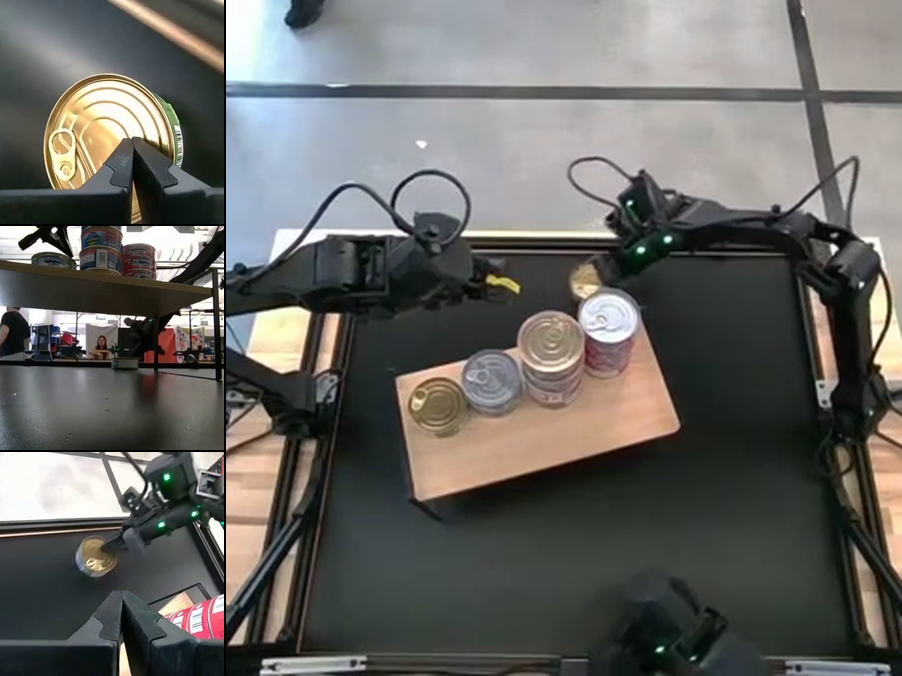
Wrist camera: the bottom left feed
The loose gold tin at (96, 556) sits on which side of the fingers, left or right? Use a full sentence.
In this image, the loose gold tin at (96, 556) sits on the gripper's left.
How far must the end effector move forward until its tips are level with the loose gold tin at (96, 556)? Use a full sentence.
The along-axis distance from the fingertips to the loose gold tin at (96, 556) works out to 32.6 centimeters.
